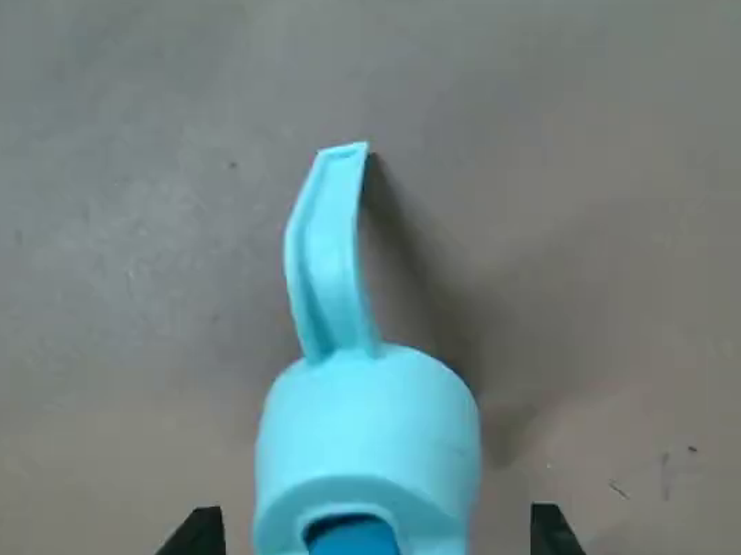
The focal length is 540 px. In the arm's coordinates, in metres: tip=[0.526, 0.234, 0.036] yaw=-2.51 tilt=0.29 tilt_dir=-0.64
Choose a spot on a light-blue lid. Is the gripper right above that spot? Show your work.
Light-blue lid: pixel (369, 468)
Spot straight below the gripper: (380, 513)
Error right in the picture ≈ 0.003 m
Error up in the picture ≈ 0.018 m
Picture right, in the arm's axes = (cos(yaw), sin(yaw)) = (cos(-2.51), sin(-2.51)) = (-0.807, -0.590)
Picture up, in the arm's axes = (-sin(yaw), cos(yaw)) = (0.590, -0.807)
Move = error right · picture right + error up · picture up = 0.003 · (-0.807, -0.590) + 0.018 · (0.590, -0.807) = (0.008, -0.016) m
Goal = tip + move = (0.526, 0.234) + (0.008, -0.016) = (0.534, 0.218) m
Length of the move = √(0.008² + (-0.016)²) = 0.018 m
Lined up (within 0.02 m)? 0.018 < 0.02, so yes
